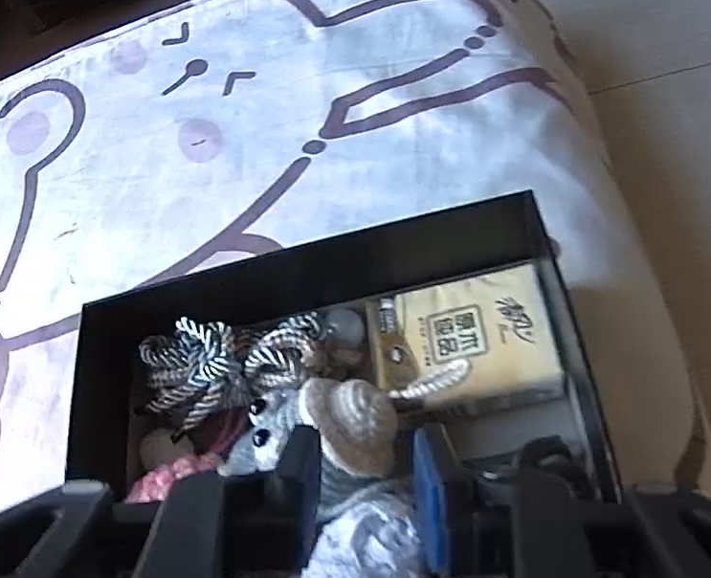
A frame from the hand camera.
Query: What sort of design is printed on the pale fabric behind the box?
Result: It has large cartoon animals drawn in thick purplish-brown outlines.
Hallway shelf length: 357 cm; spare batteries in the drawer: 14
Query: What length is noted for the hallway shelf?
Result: 357 cm
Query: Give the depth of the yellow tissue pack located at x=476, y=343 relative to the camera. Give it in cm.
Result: Roughly 27.9 centimeters
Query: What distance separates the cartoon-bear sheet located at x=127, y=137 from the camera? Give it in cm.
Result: Roughly 46.7 centimeters
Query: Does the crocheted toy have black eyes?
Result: Yes, it has shiny black bead-like eyes.
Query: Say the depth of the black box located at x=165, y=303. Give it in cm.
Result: Roughly 29.7 centimeters
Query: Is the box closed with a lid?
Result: No, the box is open and its contents are showing.
